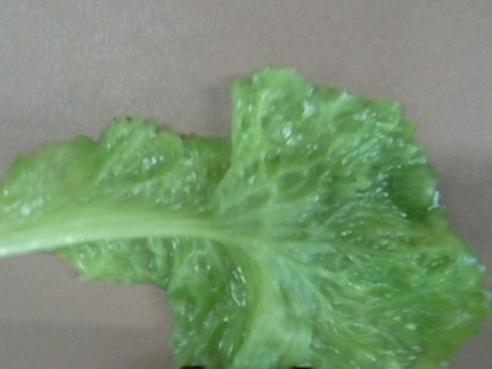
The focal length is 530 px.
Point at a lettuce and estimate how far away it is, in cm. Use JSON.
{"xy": [296, 241], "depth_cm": 15.9}
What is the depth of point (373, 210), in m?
0.17
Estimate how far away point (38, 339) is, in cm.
18.3
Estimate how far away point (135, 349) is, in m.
0.18
